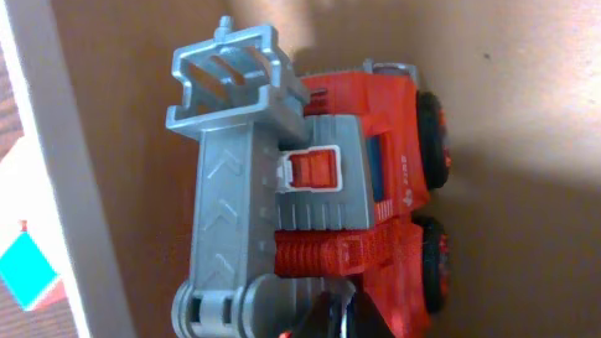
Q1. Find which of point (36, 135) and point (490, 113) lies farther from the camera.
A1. point (490, 113)

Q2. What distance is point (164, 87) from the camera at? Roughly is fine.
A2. 0.12 m

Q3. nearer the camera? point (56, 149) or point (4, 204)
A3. point (56, 149)

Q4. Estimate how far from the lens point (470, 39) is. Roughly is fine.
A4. 0.14 m

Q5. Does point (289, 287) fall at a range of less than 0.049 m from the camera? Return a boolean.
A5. false

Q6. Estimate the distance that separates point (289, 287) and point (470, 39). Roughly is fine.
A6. 0.11 m

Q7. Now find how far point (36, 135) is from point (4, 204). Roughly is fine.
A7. 0.11 m

